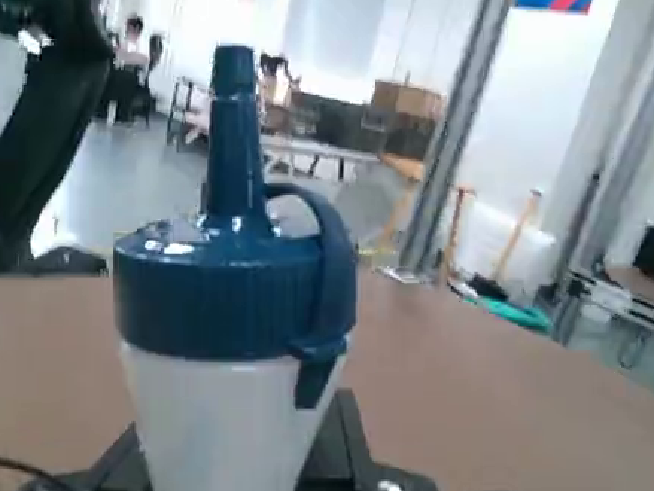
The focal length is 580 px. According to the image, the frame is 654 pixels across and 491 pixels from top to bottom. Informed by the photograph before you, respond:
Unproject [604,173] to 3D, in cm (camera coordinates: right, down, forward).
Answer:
(177.0, -46.5, 381.3)

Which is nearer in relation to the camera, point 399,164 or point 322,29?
point 399,164

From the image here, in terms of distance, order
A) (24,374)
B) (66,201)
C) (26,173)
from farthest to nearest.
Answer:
(66,201)
(26,173)
(24,374)

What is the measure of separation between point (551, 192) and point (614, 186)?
2341 mm

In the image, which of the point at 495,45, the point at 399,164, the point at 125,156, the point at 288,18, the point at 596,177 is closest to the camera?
the point at 495,45

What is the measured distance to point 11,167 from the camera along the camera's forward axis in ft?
3.58

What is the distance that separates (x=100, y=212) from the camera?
3362 millimetres

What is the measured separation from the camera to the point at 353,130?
2.79 meters

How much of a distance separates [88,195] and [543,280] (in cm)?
295.9

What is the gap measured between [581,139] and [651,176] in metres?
0.63

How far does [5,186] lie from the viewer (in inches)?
42.74

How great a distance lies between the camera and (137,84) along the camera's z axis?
233.50 inches

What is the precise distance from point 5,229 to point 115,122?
5.46 metres

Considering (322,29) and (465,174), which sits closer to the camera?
(465,174)

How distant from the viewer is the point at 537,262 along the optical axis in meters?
3.59

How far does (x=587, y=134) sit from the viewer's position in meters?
3.61

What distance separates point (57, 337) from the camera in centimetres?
48.2

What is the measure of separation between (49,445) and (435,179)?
68.3cm

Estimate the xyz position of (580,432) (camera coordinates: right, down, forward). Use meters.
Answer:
(0.247, 0.183, 0.584)

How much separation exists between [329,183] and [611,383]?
7.264ft

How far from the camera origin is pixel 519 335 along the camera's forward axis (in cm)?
80.8

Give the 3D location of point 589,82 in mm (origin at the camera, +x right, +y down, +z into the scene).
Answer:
(1514, -948, 3429)

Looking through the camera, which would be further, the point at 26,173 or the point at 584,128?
the point at 584,128
